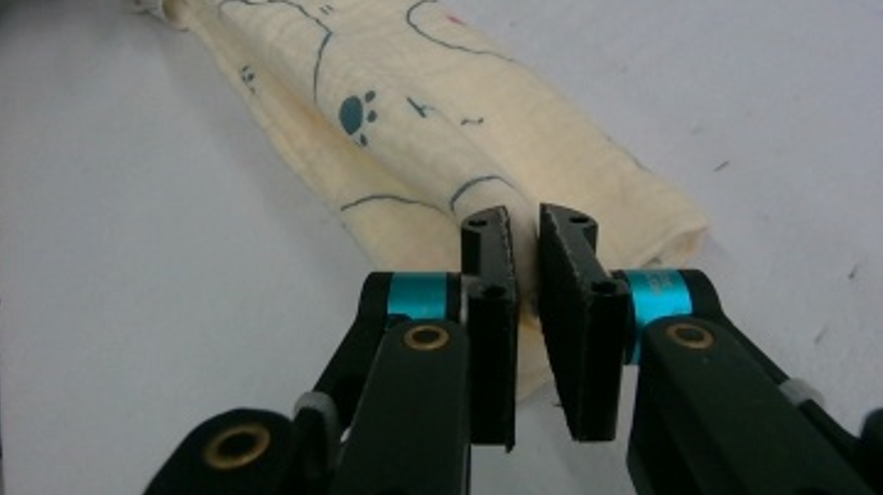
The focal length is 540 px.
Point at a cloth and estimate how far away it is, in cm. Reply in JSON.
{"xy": [413, 121], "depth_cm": 15.2}
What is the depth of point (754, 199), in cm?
14.3
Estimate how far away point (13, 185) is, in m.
0.232
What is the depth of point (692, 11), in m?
0.183
